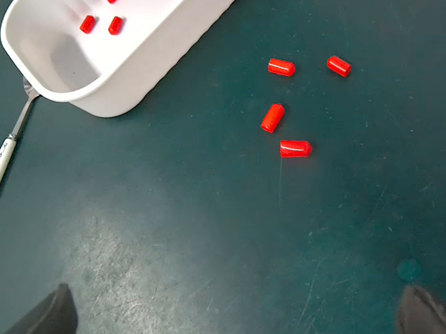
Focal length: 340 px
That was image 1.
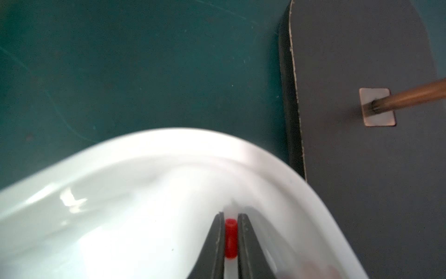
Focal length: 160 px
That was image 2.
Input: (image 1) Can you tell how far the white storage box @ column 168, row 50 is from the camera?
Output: Estimated at 30.3 cm.
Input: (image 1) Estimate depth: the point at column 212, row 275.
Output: 27.1 cm, roughly.
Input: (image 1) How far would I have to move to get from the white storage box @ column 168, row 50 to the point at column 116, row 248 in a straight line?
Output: I'd say 16.8 cm.
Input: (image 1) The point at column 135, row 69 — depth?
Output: 28.7 cm or so.
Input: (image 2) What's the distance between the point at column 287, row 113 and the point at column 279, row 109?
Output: About 1.0 cm, straight-line.
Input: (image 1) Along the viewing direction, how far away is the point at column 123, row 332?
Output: I'd say 27.6 cm.
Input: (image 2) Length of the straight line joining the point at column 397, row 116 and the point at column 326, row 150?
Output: They're about 6.4 cm apart.
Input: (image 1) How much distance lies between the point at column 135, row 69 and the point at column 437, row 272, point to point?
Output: Roughly 26.8 cm in a straight line.
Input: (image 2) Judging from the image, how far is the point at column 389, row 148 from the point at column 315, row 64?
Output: I'd say 7.7 cm.
